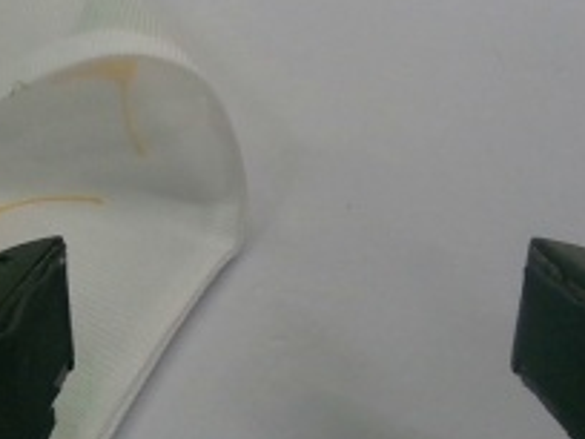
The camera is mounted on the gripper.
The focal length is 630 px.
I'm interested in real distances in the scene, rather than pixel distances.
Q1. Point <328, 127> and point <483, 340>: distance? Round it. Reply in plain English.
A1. Measured in 3D, the distance from point <328, 127> to point <483, 340> is 8 centimetres.

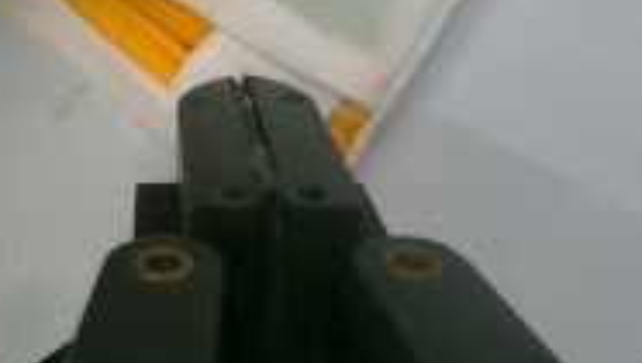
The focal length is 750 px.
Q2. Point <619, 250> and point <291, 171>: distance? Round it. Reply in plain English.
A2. Measured in 3D, the distance from point <619, 250> to point <291, 171> is 5 centimetres.

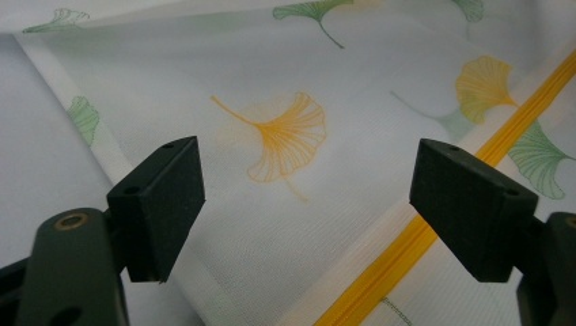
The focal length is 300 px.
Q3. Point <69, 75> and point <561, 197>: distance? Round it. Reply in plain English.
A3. Measured in 3D, the distance from point <69, 75> to point <561, 197> is 25 centimetres.

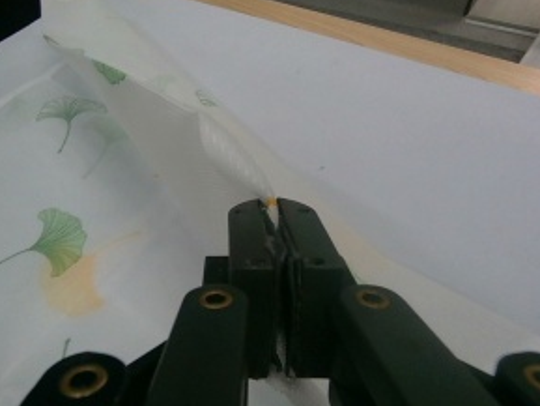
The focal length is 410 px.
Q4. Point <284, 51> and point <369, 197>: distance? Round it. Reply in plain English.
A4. Measured in 3D, the distance from point <284, 51> to point <369, 197> is 16 centimetres.

